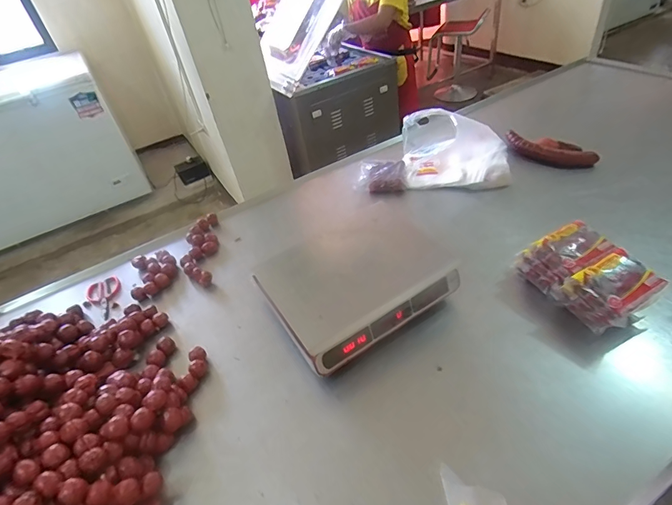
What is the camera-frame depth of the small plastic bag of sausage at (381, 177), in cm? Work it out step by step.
Opposite edges: (358, 177), (405, 177)
Actual size across the line of sight ~ 14.1 cm
Size in the image = 405 - 358 = 47 px
Focal length ~ 400 px
Depth = focal length * actual size / size in the image = 400 * 14.1 / 47 = 120.0 cm
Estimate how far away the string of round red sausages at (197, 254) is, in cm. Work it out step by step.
Opposite edges: (213, 213), (198, 285)
Actual size across the line of sight ~ 19.9 cm
Size in the image = sqrt((213 - 198)**2 + (285 - 213)**2) = 74 px
Depth = focal length * actual size / size in the image = 400 * 19.9 / 74 = 107.6 cm
